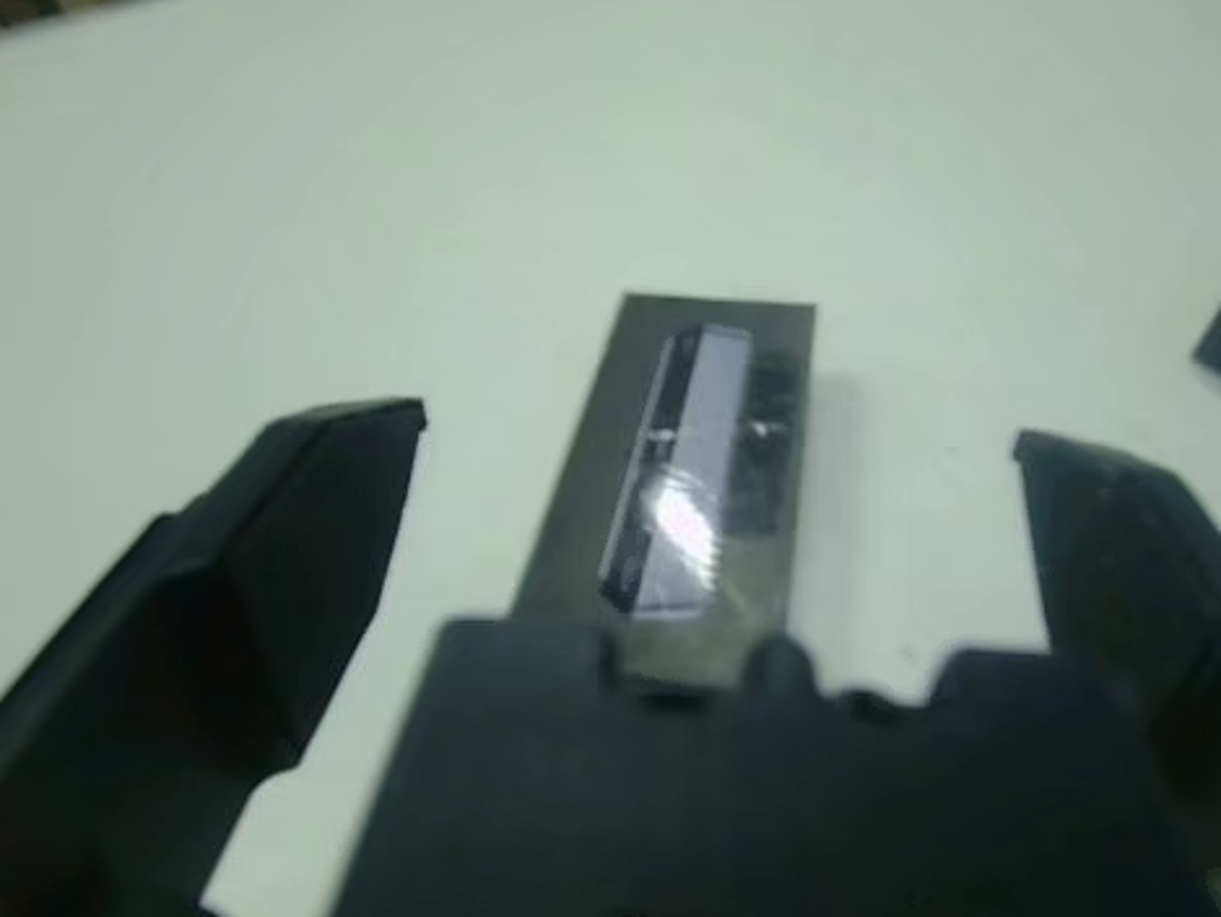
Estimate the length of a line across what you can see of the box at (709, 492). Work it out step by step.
True span ≈ 5.1 cm
Edge pixels: (558, 478), (796, 500)
Span in the image = √((796 - 558)² + (500 - 478)²) = 239 px
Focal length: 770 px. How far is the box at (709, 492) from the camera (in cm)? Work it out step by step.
Depth = focal length × true span / span in the image = 770 × 5.1 / 239 = 16.4 cm
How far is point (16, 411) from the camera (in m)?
0.227
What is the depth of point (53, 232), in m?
0.290
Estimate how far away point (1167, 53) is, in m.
0.347
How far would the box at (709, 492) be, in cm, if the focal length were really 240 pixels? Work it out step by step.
Depth = focal length × true span / span in the image = 240 × 5.1 / 239 = 5.1 cm
